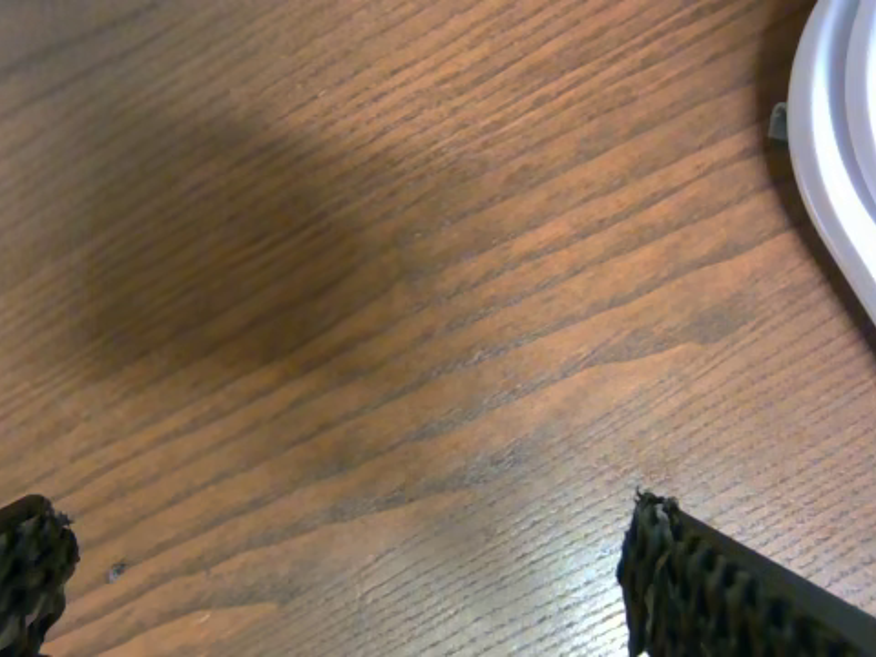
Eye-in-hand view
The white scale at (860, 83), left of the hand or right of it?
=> Right
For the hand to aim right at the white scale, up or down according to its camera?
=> Up
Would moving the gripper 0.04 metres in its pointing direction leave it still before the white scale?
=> Yep
